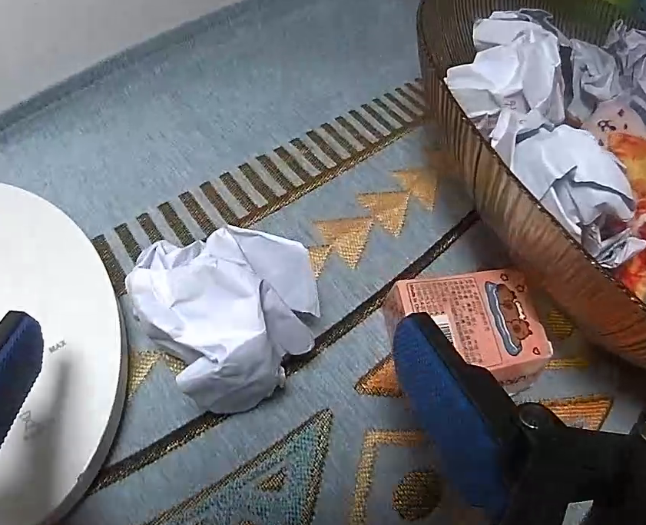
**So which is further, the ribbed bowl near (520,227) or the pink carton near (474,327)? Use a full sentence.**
Measured from the camera, the farther of the ribbed bowl near (520,227) and the pink carton near (474,327) is the pink carton.

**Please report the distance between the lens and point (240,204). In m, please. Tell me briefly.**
The z-distance from the camera to point (240,204) is 0.201 meters.

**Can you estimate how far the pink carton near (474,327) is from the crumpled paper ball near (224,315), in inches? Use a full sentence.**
Measured in 3D, the distance from the crumpled paper ball near (224,315) to the pink carton near (474,327) is 3.6 inches.

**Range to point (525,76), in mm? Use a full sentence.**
Relative to the camera, point (525,76) sits at a depth of 169 millimeters.

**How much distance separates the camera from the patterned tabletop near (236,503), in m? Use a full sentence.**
The distance from the camera to the patterned tabletop near (236,503) is 0.135 meters.

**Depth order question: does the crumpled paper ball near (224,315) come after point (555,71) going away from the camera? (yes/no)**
No.

